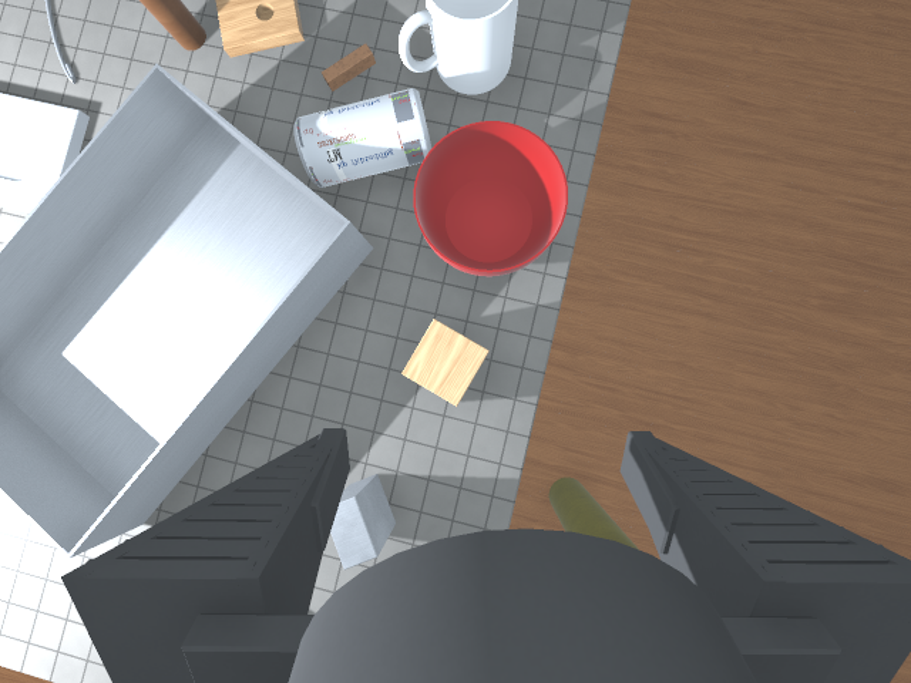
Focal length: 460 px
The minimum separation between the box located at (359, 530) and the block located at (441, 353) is 105 millimeters.
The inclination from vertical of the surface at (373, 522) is 0°.
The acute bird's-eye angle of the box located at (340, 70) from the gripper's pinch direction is 33°.
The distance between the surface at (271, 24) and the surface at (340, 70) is 95 millimeters.
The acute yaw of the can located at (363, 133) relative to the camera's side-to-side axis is 13°.
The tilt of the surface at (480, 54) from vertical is 1°.
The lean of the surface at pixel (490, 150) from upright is 21°.
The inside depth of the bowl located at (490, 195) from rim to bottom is 64 millimeters.
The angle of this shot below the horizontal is 85°.
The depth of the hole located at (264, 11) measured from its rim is 10 millimeters.
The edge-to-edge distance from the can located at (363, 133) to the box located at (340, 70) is 48 millimeters.
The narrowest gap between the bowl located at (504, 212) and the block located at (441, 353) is 51 millimeters.
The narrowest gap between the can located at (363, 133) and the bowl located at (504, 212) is 14 millimeters.
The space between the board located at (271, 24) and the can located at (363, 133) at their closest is 112 millimeters.
